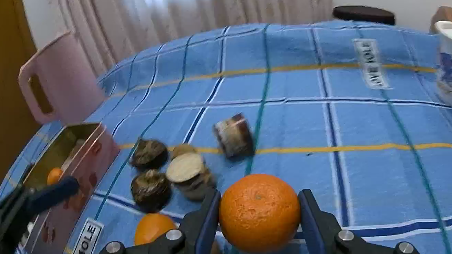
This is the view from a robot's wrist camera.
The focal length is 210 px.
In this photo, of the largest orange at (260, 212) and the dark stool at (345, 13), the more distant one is the dark stool.
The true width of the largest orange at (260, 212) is 4.2 centimetres.
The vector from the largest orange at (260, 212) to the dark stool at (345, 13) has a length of 196.5 centimetres.
